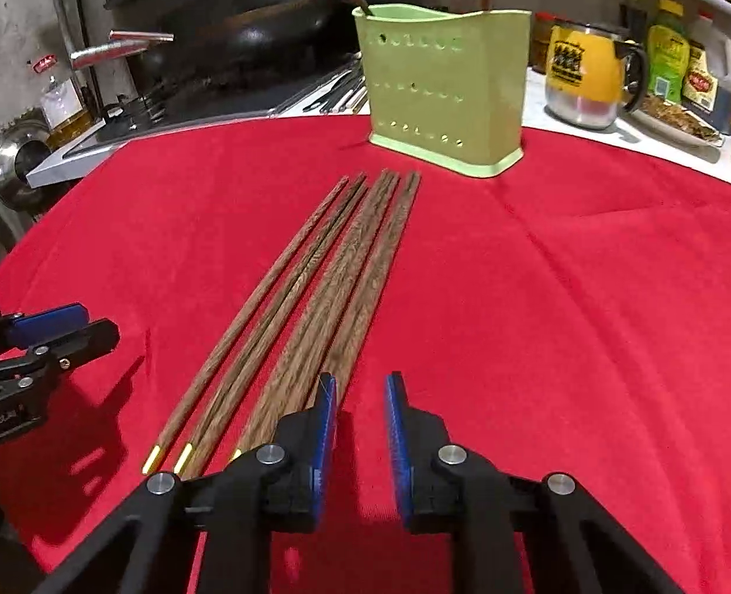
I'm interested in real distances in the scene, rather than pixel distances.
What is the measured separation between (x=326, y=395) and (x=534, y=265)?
0.497 feet

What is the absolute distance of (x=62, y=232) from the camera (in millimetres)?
317

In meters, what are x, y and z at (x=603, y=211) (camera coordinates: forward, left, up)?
(0.227, -0.182, 0.065)

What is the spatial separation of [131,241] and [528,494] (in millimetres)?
328

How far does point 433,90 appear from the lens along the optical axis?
9.57 inches

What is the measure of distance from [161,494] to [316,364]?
4.20 inches

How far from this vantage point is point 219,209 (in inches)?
10.95

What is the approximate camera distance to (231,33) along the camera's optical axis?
1.391ft

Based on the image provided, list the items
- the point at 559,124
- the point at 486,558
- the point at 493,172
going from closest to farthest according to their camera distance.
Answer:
1. the point at 486,558
2. the point at 493,172
3. the point at 559,124

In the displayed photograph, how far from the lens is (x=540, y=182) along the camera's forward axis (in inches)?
10.19

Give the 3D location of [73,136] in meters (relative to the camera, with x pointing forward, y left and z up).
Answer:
(0.836, 1.000, 0.553)

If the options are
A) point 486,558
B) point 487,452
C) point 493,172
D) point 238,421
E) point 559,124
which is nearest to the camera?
point 486,558

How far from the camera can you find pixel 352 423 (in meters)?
0.146

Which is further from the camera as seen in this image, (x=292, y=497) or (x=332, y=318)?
(x=332, y=318)

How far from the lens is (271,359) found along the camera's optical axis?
0.568 ft

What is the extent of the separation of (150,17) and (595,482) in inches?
50.61

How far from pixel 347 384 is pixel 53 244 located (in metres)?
0.397

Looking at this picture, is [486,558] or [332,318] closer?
[486,558]

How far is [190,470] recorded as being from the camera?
0.131m

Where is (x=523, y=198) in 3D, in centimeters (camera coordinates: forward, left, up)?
(24.4, -11.8, 7.3)

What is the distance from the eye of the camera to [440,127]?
0.264 metres

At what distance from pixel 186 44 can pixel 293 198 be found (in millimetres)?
447

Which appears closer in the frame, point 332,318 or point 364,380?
point 364,380
